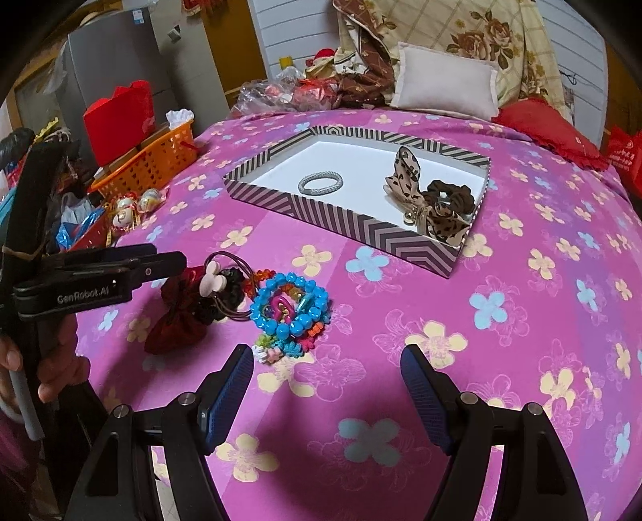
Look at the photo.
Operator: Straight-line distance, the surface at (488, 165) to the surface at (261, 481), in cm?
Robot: About 42.2 cm, straight-line.
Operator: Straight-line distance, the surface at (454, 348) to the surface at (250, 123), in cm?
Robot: About 86.8 cm, straight-line.
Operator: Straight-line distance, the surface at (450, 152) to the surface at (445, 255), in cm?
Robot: About 23.0 cm, straight-line.
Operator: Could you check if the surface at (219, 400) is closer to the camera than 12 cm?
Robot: Yes
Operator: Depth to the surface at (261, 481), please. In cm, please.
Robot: That's 12.0 cm.
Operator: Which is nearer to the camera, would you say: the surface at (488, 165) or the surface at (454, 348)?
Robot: The surface at (454, 348), it seems.
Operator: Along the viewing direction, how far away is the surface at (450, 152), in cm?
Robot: That's 29.5 cm.
